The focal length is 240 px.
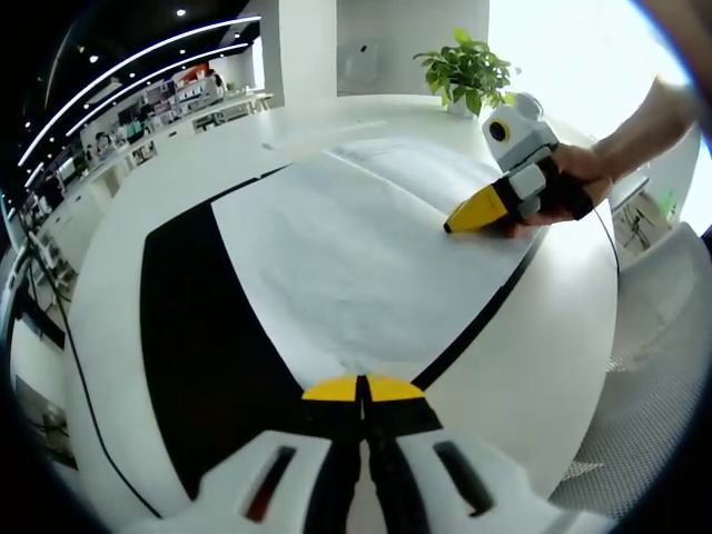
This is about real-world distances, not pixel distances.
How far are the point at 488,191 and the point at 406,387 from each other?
0.482 feet

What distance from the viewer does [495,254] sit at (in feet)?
0.581

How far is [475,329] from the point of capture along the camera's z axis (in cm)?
13.8

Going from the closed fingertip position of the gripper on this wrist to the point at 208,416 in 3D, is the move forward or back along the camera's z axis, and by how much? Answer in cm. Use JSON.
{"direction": "back", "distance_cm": 1.8}

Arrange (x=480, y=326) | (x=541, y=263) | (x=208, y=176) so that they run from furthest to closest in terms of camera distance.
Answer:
(x=208, y=176)
(x=541, y=263)
(x=480, y=326)

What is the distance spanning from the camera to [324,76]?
2121 millimetres

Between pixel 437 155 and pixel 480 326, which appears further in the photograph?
pixel 437 155

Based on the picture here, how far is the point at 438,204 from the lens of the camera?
0.221 metres

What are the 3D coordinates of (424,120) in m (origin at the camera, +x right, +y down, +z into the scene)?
(0.184, -0.411, 0.548)

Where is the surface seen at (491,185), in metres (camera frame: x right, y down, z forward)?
(0.101, -0.062, 0.150)

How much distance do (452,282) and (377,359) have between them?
0.079m

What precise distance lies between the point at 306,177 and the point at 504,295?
0.250m

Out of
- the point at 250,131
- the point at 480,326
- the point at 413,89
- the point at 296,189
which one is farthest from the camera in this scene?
the point at 413,89

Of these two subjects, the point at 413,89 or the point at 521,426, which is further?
the point at 413,89

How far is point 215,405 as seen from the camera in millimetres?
103

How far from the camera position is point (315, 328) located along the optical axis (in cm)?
14.0

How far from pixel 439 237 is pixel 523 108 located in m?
0.169

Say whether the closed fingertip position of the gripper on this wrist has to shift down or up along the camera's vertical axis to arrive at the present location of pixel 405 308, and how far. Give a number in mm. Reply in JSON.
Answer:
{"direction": "up", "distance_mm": 32}

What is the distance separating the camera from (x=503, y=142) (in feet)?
0.606

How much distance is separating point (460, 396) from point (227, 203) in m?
0.300

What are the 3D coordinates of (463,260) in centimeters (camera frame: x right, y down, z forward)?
(8.3, -0.5, 17.3)

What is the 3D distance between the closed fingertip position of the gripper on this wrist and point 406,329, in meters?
0.040

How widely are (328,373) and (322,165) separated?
258mm

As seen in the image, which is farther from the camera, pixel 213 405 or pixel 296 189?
pixel 296 189

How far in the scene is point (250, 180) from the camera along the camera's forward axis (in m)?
0.288

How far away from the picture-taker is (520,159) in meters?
0.180

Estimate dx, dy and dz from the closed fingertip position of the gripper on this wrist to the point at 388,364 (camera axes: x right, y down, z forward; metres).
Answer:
(0.014, -0.003, 0.009)
